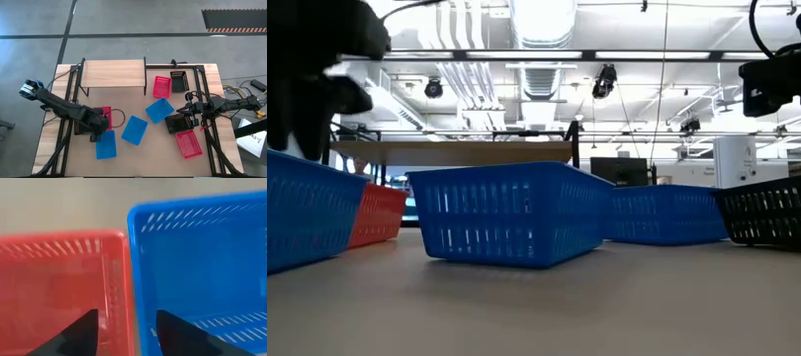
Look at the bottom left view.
What's the remaining forward stroke to the red basket at <22, 294>? (in centimetres) Answer in JSON.
=> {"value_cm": 6.5}
sideways offset the blue basket at <214, 271> vs gripper
(in centimetres) Answer in JSON. Positive means right.
=> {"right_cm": 9.3}
Does the TCP fall short of the blue basket at <214, 271> after 7 centimeters along its heading? Answer in JSON.
=> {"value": true}
For alignment with the red basket at <22, 294>, would you move the gripper left or right? Answer in JSON.
=> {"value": "left"}
